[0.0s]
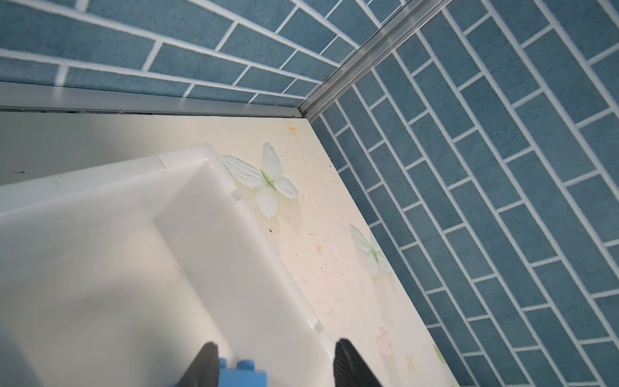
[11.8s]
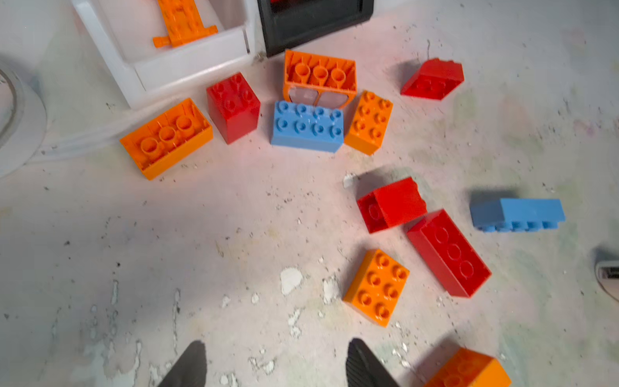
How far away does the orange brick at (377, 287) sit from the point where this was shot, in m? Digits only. 0.215
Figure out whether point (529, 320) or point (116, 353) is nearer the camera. point (116, 353)
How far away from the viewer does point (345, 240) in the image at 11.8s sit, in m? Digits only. 0.238
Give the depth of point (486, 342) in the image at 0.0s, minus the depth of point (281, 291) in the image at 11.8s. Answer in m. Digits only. 0.311
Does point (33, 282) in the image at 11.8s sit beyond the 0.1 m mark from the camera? yes
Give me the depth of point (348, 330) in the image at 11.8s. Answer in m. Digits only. 0.220
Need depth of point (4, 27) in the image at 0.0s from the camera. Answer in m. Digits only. 0.135
